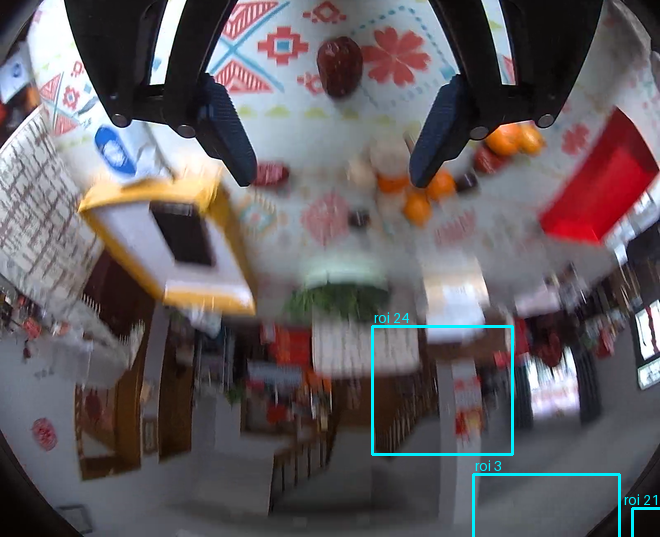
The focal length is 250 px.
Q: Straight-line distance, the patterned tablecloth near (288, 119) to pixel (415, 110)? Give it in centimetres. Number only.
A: 11.1
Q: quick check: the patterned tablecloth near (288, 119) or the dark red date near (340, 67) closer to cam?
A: dark red date
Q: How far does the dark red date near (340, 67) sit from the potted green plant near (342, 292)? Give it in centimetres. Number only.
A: 32.5
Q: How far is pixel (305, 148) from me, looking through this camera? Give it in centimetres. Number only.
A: 22.5
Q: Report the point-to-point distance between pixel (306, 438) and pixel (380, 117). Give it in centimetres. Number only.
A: 503.2
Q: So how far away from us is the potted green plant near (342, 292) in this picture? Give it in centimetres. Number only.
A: 40.1
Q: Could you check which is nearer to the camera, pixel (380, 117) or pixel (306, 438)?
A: pixel (380, 117)
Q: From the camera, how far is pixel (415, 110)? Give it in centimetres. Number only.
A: 18.8
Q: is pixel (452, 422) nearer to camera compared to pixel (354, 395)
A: yes
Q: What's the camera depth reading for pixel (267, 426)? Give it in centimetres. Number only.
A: 371.5
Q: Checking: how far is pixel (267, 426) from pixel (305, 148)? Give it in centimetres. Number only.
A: 494.5
